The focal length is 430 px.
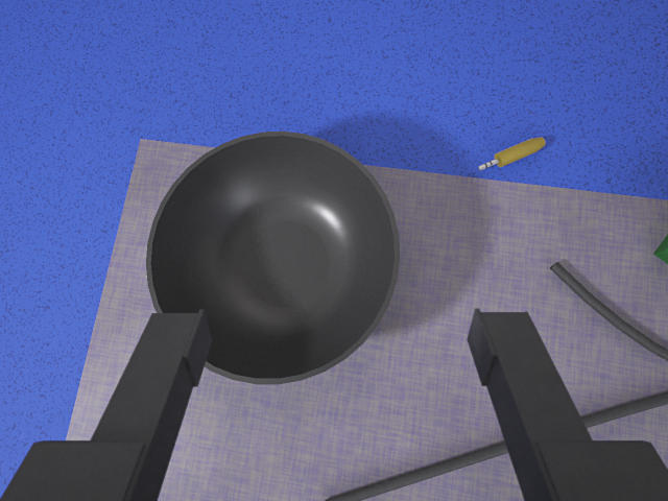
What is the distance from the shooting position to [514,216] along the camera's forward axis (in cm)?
28.1

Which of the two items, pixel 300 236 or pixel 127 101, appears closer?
pixel 300 236

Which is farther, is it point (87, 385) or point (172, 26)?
point (172, 26)

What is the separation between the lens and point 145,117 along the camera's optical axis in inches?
12.44

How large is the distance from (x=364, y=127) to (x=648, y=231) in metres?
0.196

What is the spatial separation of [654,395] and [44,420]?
385 millimetres

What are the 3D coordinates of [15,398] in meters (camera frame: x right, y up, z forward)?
(-0.213, -0.099, 0.285)

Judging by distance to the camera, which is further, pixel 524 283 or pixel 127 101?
pixel 127 101

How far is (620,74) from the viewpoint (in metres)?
0.294

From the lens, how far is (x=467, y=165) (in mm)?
290

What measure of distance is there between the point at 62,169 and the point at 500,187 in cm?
31.4

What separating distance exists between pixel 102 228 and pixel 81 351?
85 mm

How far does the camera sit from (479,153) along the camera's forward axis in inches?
11.45

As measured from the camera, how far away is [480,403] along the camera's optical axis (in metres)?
0.261

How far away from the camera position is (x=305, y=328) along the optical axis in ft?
0.879

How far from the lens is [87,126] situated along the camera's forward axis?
318 millimetres

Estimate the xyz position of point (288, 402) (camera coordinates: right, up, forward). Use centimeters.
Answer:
(-2.9, -9.6, 27.0)
